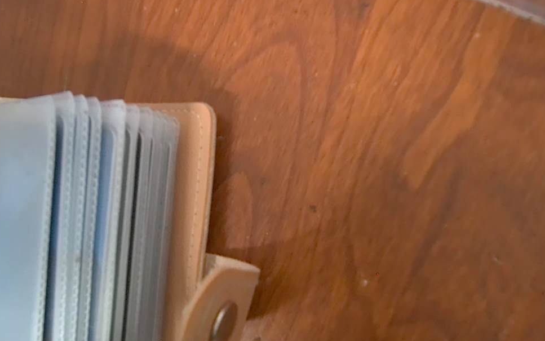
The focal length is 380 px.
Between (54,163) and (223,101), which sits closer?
(54,163)

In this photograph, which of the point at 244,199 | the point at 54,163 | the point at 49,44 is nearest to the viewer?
the point at 54,163

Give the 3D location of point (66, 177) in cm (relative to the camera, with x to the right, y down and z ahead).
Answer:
(-5.1, 0.2, 8.9)

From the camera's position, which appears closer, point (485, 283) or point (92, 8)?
point (485, 283)

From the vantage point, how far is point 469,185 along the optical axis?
9.9 centimetres

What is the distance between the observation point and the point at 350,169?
105 millimetres

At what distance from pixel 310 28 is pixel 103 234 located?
2.98 inches

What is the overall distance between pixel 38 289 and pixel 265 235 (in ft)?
0.20

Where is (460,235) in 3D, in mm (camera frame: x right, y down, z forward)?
(46, 16, 98)

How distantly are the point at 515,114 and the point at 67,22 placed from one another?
137mm

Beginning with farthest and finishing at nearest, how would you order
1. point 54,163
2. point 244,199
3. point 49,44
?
1. point 49,44
2. point 244,199
3. point 54,163

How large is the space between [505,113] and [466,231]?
0.090ft

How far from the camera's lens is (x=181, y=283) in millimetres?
106

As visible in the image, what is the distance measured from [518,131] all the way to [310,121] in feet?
0.16

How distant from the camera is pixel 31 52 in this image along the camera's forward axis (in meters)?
0.14

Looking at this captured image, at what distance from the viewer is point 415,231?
0.10m

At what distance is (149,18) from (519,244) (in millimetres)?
119

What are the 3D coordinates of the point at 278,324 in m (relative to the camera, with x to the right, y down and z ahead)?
(0.001, 0.042, 0.106)

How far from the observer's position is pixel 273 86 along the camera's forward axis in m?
0.11

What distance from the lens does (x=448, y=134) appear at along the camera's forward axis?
0.10 m

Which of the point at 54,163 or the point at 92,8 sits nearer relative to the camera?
the point at 54,163

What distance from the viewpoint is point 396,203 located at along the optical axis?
4.02 inches

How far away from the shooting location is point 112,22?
127 millimetres
